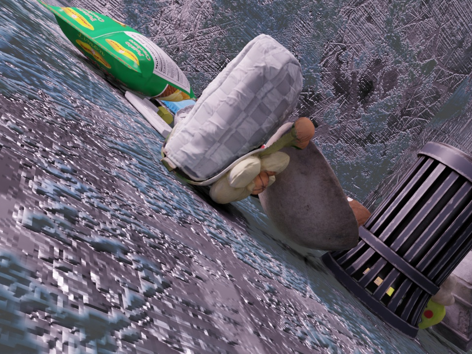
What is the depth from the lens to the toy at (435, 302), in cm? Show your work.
Opposite edges: (455, 276), (419, 329)
Actual size across the line of sight ≈ 9.9 cm
Size in the image = √((455 − 419)² + (329 − 276)²) = 64 px
Focal length ≈ 450 px
Distance = focal length × actual size / size in the image = 450 × 9.9 / 64 = 69.6 cm
